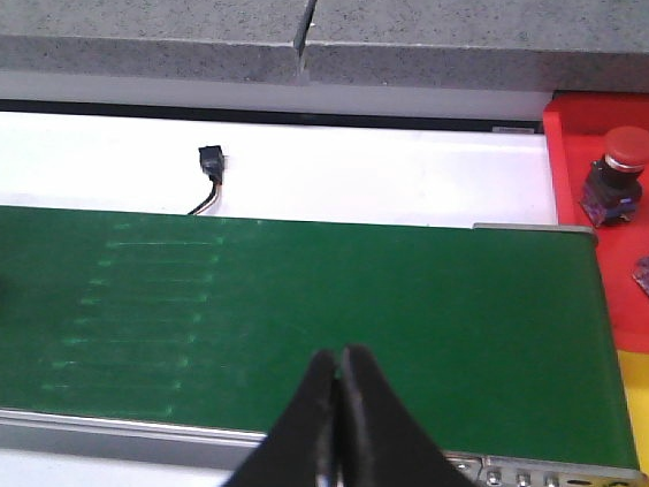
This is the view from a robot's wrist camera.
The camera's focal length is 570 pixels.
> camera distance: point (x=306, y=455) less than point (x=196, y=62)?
yes
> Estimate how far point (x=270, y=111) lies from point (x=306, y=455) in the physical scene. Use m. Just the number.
0.516
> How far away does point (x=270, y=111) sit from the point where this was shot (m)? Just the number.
0.563
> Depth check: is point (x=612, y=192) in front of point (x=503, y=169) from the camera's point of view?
yes
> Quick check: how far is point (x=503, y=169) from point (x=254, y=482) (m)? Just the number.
0.470
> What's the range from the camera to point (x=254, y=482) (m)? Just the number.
0.069
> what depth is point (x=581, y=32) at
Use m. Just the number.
0.455
